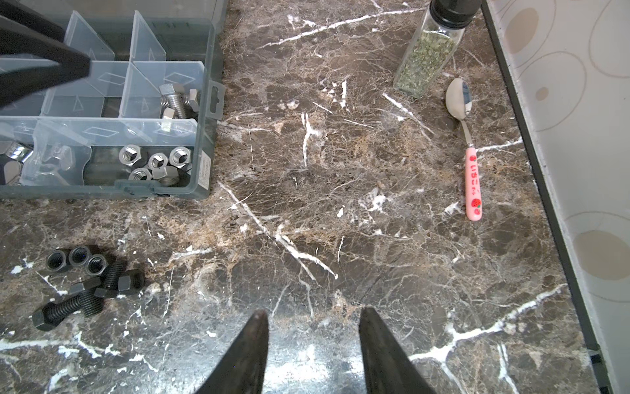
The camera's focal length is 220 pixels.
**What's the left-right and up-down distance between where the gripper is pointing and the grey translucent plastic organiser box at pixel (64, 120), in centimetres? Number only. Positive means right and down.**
[-24, -5]

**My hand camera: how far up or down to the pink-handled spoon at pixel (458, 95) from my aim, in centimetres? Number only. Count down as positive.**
-7

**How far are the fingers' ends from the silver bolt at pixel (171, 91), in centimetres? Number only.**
27

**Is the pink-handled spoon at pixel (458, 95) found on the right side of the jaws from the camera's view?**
yes

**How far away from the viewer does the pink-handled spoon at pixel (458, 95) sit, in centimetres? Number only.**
29

